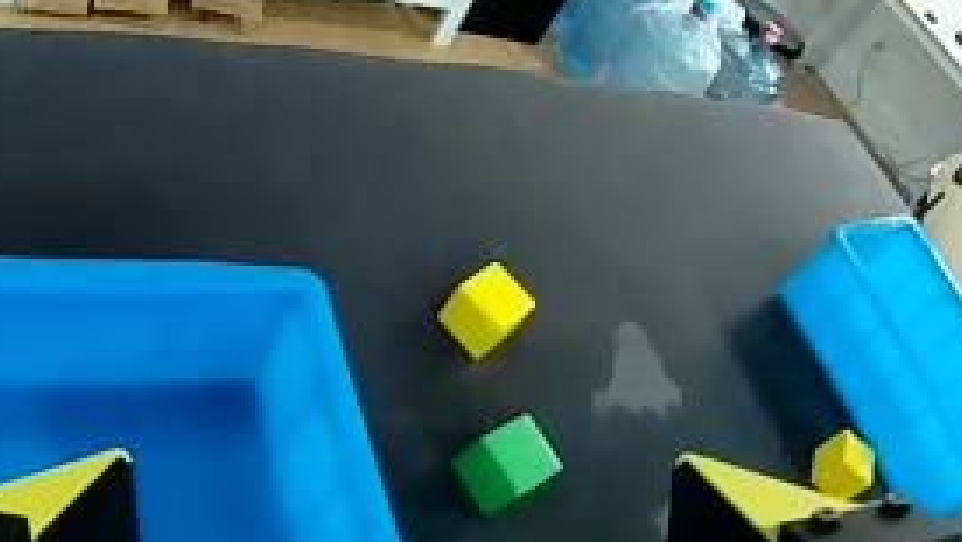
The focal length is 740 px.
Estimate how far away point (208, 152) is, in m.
0.376
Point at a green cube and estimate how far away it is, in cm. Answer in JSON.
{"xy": [512, 459], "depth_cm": 29.4}
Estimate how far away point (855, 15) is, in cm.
289.5
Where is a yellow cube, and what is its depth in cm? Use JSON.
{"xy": [487, 305], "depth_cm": 34.8}
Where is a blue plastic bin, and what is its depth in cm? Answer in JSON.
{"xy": [900, 340], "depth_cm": 40.5}
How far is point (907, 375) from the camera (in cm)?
39.9
